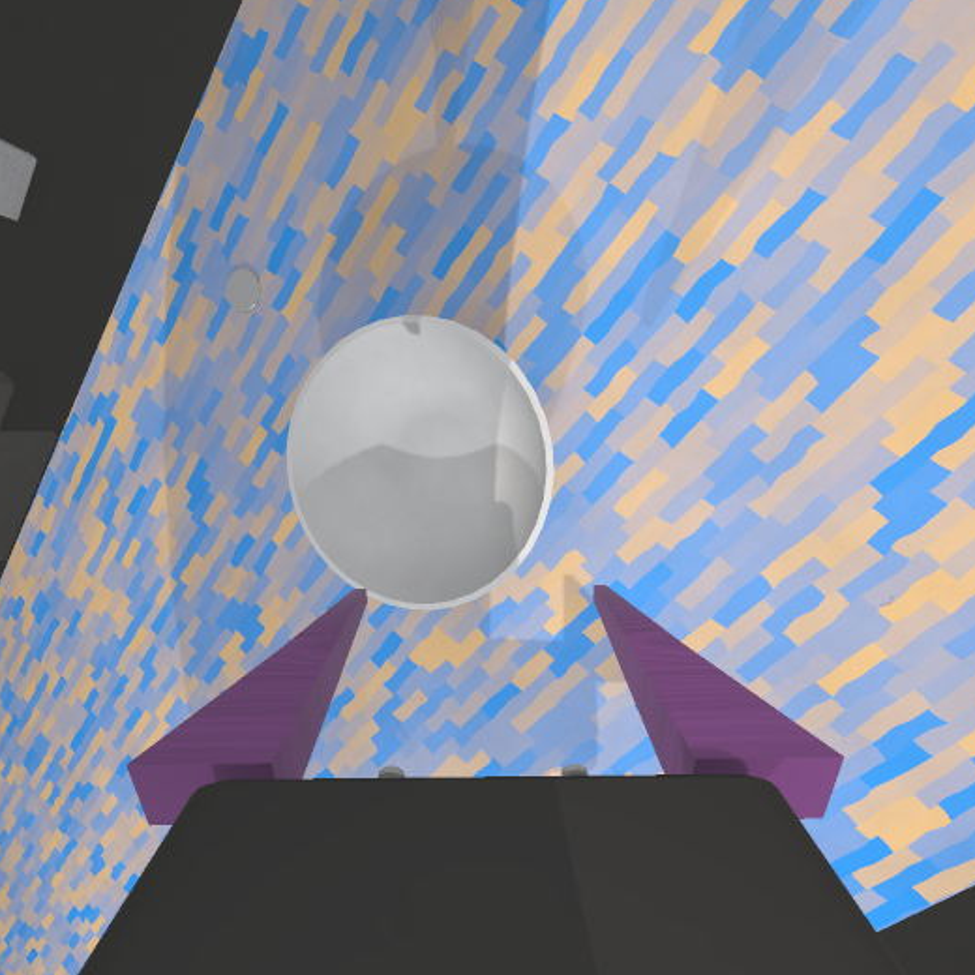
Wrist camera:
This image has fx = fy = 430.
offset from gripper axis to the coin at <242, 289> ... left: 141 millimeters / up: 119 millimeters
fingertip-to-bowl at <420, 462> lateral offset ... left: 31 millimeters
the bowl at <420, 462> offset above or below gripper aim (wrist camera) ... up: 27 millimeters
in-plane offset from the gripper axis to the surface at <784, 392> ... right: 128 millimeters / up: 68 millimeters
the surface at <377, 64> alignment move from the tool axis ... left: 51 millimeters / up: 221 millimeters
